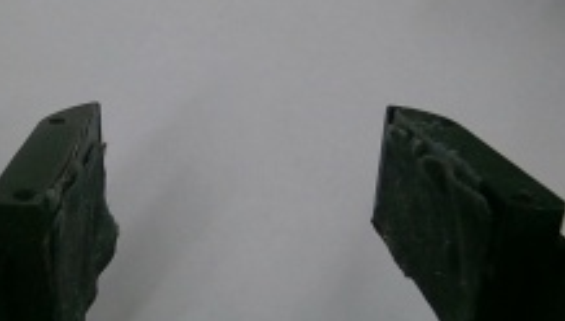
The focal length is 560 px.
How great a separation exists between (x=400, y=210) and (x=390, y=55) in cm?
11.0

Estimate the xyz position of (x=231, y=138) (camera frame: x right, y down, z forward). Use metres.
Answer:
(-0.015, -0.006, 0.164)

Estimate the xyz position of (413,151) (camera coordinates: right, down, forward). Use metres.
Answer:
(0.021, -0.002, 0.099)

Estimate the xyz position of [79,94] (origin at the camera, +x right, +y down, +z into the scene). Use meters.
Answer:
(-0.058, -0.019, 0.152)

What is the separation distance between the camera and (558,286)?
0.08 metres

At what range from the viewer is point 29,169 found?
7.3 cm

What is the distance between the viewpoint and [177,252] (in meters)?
0.14

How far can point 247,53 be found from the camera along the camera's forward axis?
0.18m

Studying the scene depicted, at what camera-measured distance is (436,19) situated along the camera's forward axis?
0.724 ft

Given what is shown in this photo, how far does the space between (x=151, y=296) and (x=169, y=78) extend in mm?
65

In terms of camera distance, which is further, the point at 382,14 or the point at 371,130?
the point at 382,14

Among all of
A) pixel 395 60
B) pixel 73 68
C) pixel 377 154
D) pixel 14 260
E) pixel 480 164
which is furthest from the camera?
pixel 395 60

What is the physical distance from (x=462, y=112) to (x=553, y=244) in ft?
0.42

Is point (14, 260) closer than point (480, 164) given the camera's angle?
Yes

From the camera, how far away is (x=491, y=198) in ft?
0.27

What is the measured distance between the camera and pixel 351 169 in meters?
0.17

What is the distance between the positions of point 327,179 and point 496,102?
7.8cm

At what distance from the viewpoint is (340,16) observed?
203 millimetres

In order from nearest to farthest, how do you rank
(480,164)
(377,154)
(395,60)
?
(480,164)
(377,154)
(395,60)

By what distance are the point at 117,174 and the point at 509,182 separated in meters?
0.10

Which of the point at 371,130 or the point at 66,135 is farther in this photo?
the point at 371,130

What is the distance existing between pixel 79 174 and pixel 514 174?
0.06 meters

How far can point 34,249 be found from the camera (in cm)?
6.6
